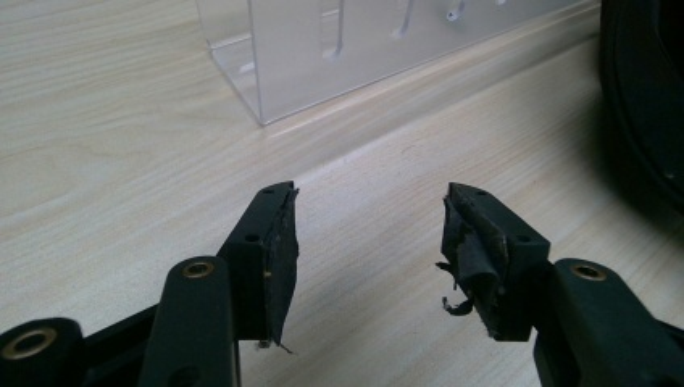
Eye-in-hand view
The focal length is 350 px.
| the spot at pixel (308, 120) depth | 18 cm |
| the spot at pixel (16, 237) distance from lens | 13 cm |
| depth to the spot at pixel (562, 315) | 6 cm |
